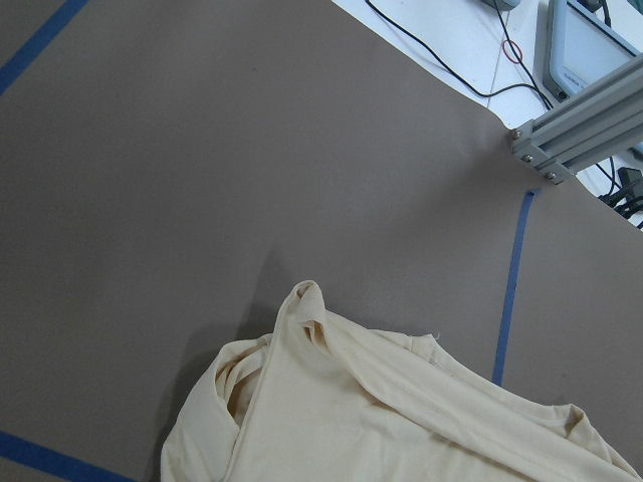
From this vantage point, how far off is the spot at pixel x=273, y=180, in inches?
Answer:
13.2
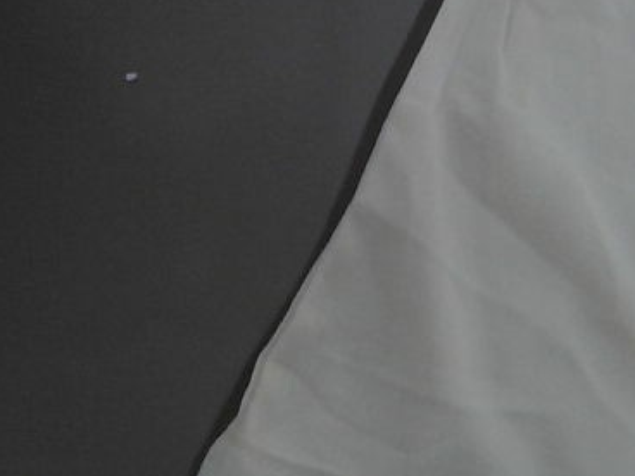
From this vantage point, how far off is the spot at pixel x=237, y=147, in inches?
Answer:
8.0
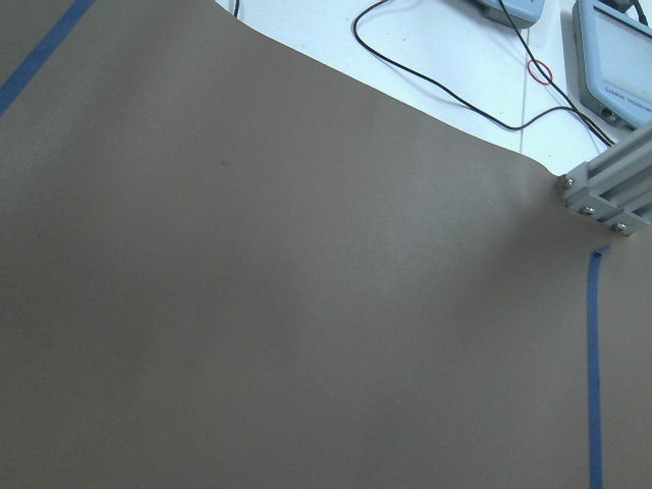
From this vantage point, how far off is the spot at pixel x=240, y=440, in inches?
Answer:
9.0
